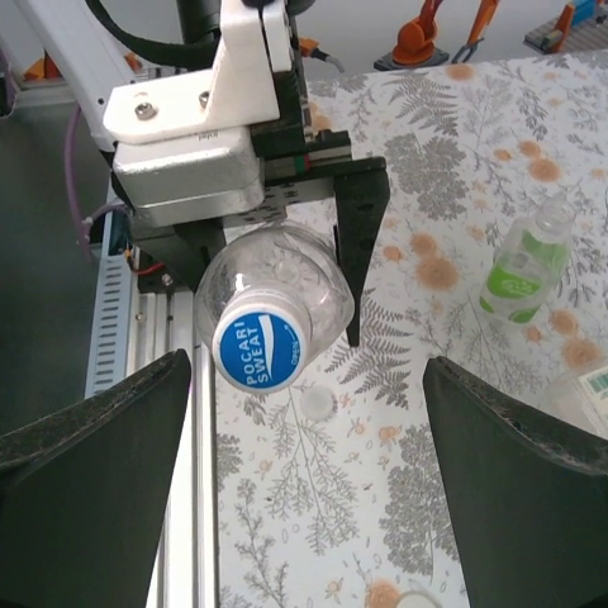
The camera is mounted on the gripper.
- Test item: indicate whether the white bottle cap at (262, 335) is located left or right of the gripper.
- left
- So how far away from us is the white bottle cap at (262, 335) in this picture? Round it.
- 15 cm
